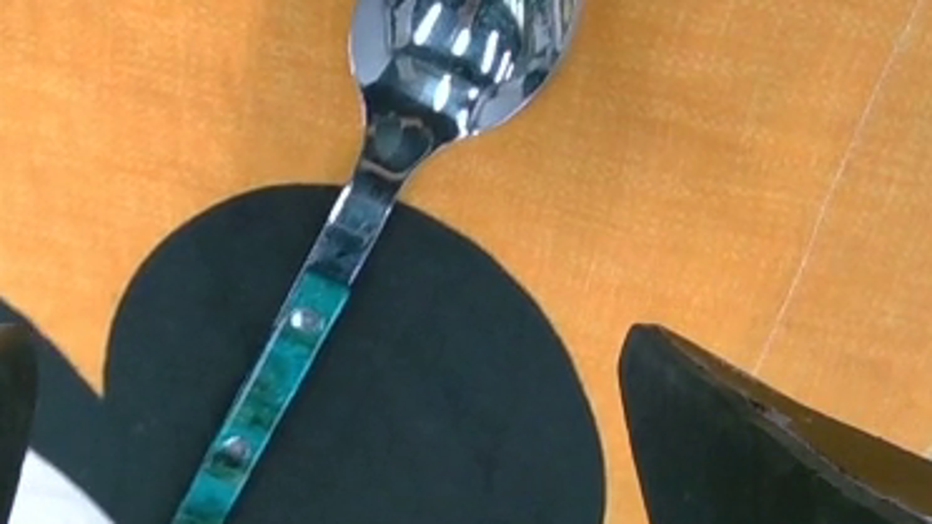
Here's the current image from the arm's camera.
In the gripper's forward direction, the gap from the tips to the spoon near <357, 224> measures 5.7cm.
